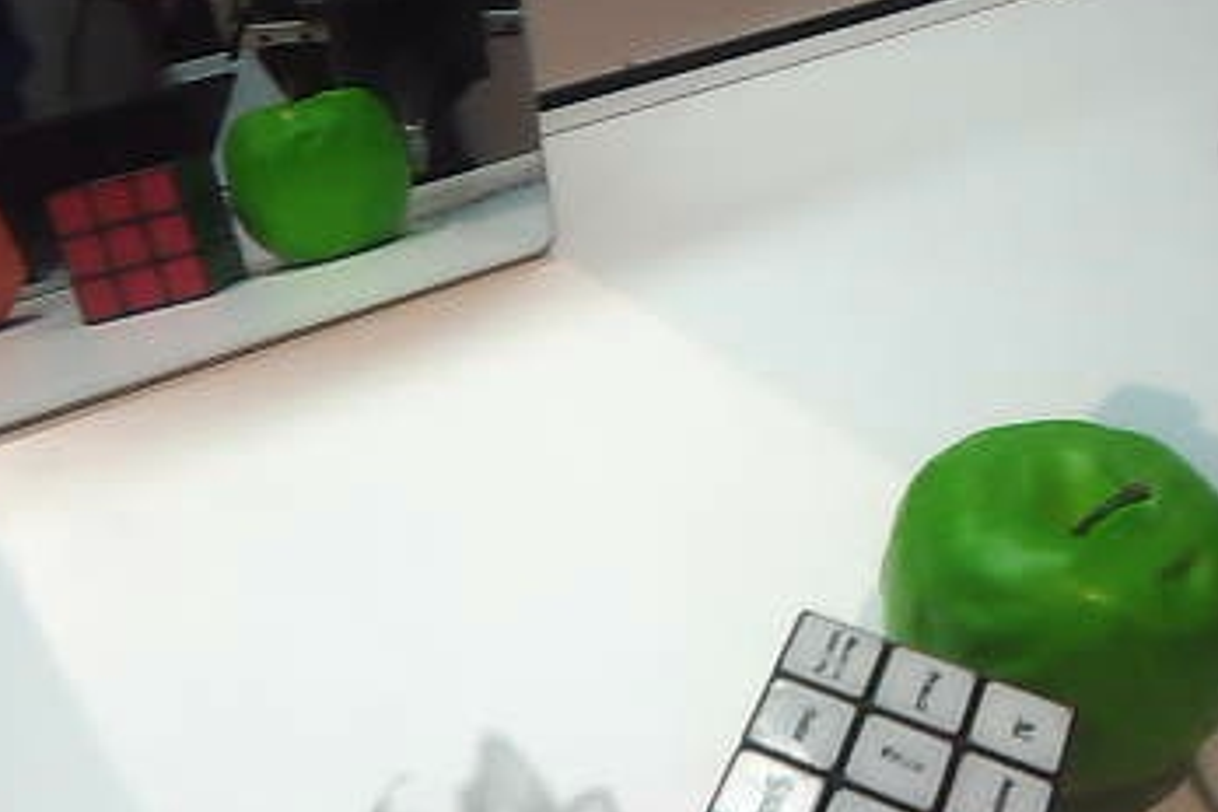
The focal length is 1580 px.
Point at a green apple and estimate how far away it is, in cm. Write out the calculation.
Pixel: (1069, 565)
Endpoints: (950, 448), (1209, 733)
Size in pixels = √((1209 - 950)² + (733 - 448)²) = 385 px
Physical size ≈ 7.8 cm
Distance = focal length · physical size / size in pixels = 1580 · 7.8 / 385 = 32.0 cm
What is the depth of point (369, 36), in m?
0.47
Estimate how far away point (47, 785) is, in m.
0.35
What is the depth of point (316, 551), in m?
0.41
